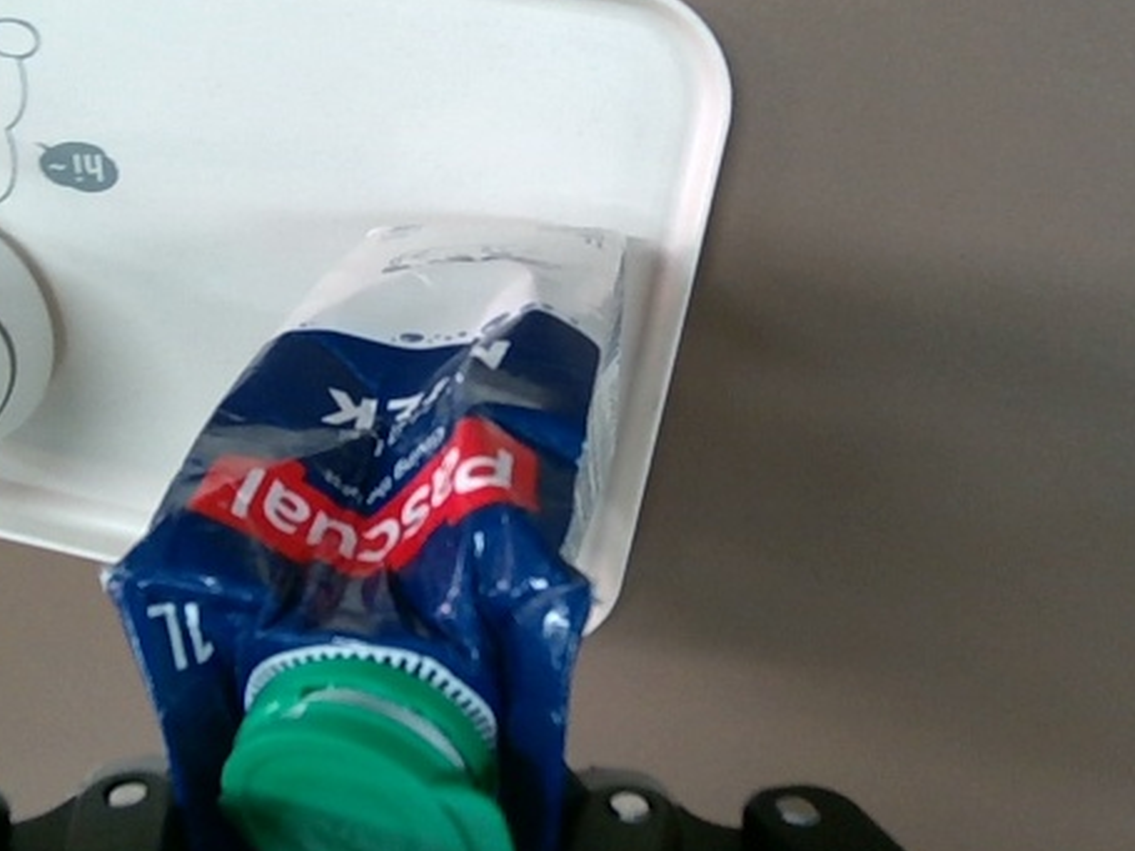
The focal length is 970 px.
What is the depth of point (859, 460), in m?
0.306
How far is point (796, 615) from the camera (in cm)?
32.7
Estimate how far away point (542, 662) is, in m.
0.103
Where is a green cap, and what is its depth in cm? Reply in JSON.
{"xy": [367, 772], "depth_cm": 9.8}
